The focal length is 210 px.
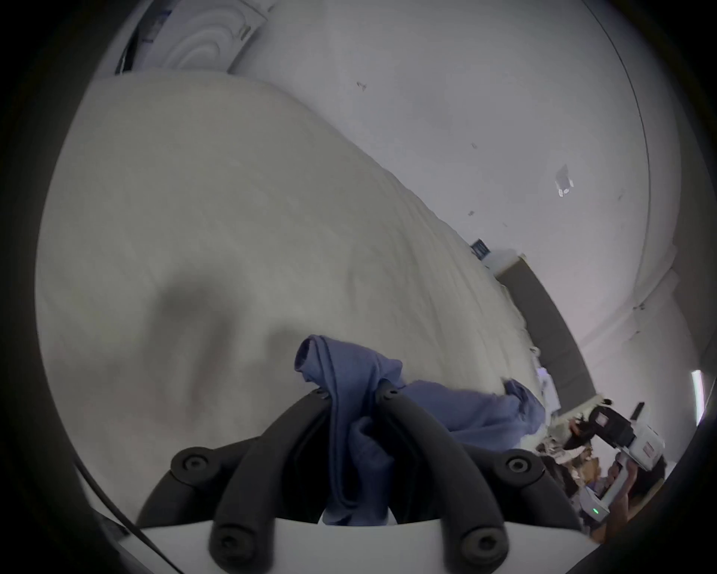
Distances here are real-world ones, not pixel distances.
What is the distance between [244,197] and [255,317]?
0.128 m

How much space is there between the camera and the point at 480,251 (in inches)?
55.57

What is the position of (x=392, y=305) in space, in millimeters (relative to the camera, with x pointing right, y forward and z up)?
(40, 251, -21)

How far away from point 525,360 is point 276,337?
1.051 meters

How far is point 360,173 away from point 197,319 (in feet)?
1.745

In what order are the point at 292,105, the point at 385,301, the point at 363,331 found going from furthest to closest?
the point at 292,105
the point at 385,301
the point at 363,331

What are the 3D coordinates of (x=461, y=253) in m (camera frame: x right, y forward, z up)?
(0.448, 0.856, 0.149)

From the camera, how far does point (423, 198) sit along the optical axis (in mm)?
1150

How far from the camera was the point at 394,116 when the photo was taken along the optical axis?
82.1 centimetres

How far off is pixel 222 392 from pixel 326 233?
196 mm

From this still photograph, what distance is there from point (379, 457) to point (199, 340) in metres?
0.111

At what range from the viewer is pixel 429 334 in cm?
27.4

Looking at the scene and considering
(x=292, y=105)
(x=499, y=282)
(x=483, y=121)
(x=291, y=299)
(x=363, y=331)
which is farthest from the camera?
(x=499, y=282)

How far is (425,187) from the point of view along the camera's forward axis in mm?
1097

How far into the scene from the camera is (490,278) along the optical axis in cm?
121.7

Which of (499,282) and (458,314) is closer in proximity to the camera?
(458,314)

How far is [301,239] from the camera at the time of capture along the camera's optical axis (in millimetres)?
204

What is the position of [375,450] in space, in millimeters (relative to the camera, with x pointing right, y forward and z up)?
(7, 74, -70)

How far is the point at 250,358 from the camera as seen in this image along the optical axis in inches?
4.48

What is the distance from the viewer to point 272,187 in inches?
8.58

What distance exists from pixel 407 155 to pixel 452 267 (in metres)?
0.758

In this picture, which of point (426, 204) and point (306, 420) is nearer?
point (306, 420)

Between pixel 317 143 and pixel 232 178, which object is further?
pixel 317 143
